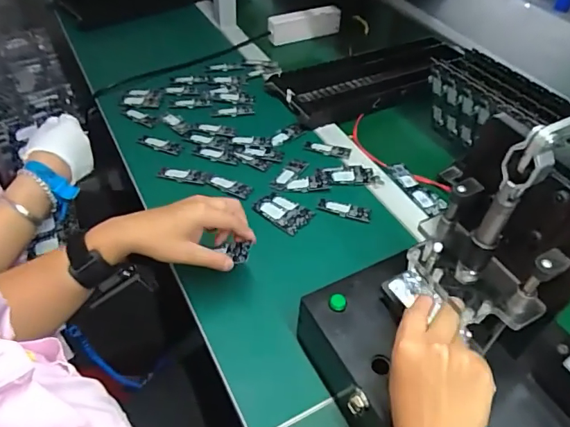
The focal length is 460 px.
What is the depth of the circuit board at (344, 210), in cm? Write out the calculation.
Edges: (318, 204), (370, 216)
Actual span: about 7.2 cm
Apparent span = sqrt((370 - 318)^2 + (216 - 204)^2) = 53 px
Distance = focal length * actual span / apparent span = 460 * 7.2 / 53 = 62.5 cm
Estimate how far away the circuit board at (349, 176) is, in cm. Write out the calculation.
Edges: (328, 176), (375, 176)
Actual span: about 6.8 cm
Apparent span = 375 - 328 = 47 px
Distance = focal length * actual span / apparent span = 460 * 6.8 / 47 = 66.6 cm
